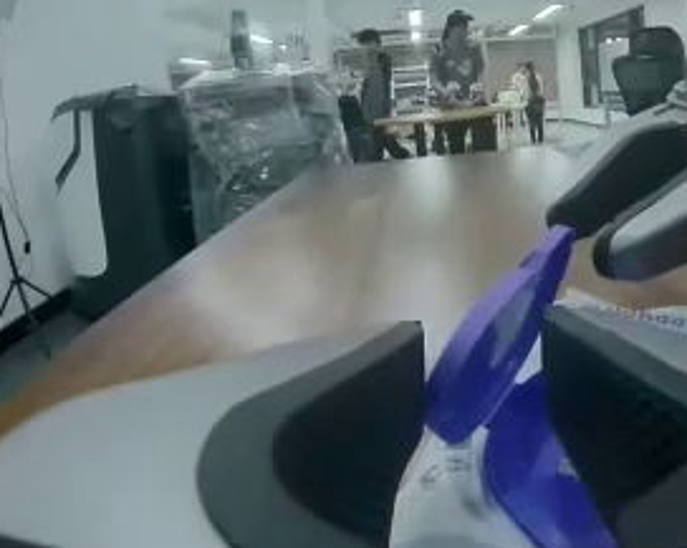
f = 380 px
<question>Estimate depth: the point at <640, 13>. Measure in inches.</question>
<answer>Roughly 157.8 inches from the viewpoint.</answer>
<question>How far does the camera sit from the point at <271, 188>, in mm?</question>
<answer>1369 millimetres.</answer>
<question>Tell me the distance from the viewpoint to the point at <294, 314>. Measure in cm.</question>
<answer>Roughly 33.9 centimetres from the viewpoint.</answer>
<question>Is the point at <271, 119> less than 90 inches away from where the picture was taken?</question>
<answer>Yes.</answer>
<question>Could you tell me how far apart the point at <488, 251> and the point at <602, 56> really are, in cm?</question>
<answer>It comes to 673.5 centimetres.</answer>
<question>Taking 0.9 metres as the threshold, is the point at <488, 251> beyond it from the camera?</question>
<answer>No.</answer>
